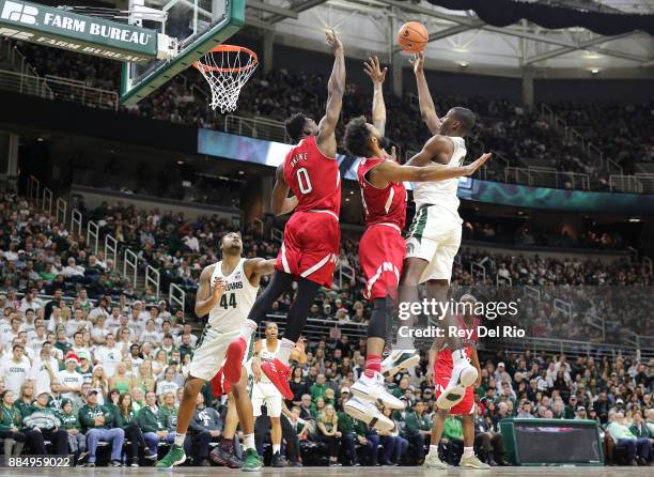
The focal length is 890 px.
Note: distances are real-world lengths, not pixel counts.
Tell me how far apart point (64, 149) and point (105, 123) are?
10.0 ft

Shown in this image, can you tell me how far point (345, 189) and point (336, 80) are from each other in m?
23.2

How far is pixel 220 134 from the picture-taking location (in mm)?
26156

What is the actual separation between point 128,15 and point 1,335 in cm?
611

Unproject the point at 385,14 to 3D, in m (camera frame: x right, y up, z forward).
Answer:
(2.27, 8.73, 34.75)

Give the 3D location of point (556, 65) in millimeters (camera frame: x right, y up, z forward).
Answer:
(9732, 7327, 37812)

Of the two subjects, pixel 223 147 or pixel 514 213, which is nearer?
pixel 223 147

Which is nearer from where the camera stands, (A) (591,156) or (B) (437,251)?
(B) (437,251)

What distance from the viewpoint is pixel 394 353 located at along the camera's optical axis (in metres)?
7.39

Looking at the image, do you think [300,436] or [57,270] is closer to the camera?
[300,436]

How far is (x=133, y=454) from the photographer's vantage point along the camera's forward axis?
12.5 meters

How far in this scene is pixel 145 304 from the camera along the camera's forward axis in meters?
18.3

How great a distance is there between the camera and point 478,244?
32469 millimetres

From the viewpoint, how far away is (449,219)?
7.52m

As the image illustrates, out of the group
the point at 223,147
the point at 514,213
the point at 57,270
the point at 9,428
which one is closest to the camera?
the point at 9,428

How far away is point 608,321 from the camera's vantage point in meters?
22.3

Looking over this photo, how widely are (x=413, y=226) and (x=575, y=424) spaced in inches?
330

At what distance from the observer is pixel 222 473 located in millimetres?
6684

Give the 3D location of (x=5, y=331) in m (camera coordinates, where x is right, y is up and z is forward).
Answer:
(-5.05, -1.45, 14.02)

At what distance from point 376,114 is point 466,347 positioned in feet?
6.95

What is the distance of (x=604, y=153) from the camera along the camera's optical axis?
35.3 m

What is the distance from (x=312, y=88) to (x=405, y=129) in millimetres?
3717

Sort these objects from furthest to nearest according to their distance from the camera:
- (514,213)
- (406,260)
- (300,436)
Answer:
1. (514,213)
2. (300,436)
3. (406,260)
